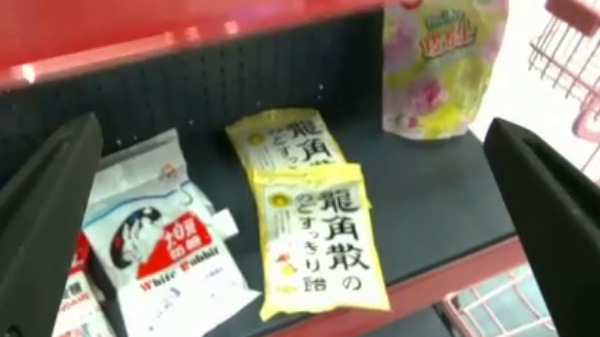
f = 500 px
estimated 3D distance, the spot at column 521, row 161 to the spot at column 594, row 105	57.1cm.
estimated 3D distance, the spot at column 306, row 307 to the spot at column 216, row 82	29.7cm.
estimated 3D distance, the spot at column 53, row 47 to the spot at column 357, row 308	43.8cm.
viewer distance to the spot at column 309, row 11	20.8cm.
